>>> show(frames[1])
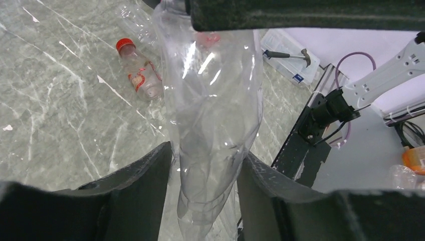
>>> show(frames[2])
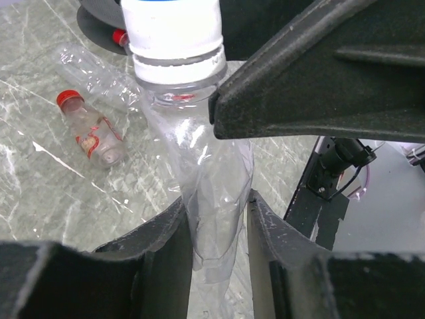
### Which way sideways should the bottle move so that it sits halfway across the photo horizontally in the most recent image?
right

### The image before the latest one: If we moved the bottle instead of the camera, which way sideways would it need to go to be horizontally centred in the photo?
right

